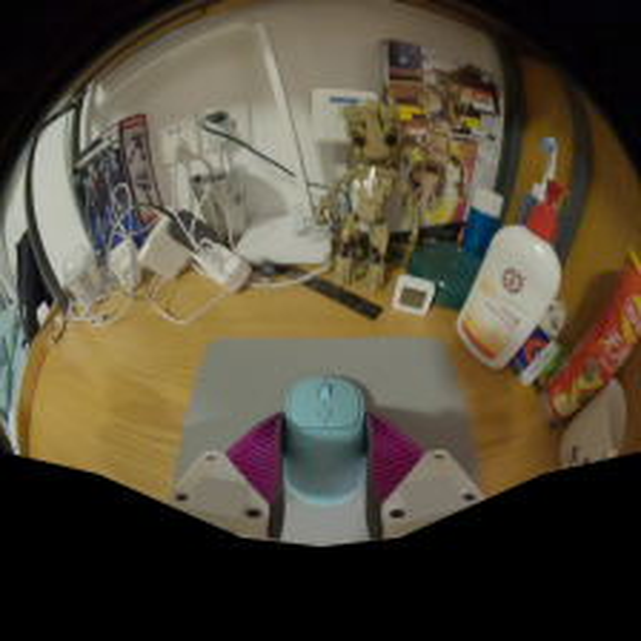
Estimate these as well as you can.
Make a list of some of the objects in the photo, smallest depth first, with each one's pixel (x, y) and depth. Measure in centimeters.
white pump bottle: [519, 279], 15.6 cm
Groot figurine: [373, 130], 21.7 cm
gray mouse pad: [413, 384], 22.1 cm
small white digital thermometer: [416, 296], 26.9 cm
blue bottle with white cap: [485, 210], 27.2 cm
teal plastic container: [453, 270], 28.5 cm
white power adapter: [230, 270], 29.1 cm
white power adapter: [161, 253], 30.5 cm
black ruler: [324, 287], 31.6 cm
white power adapter: [124, 261], 31.9 cm

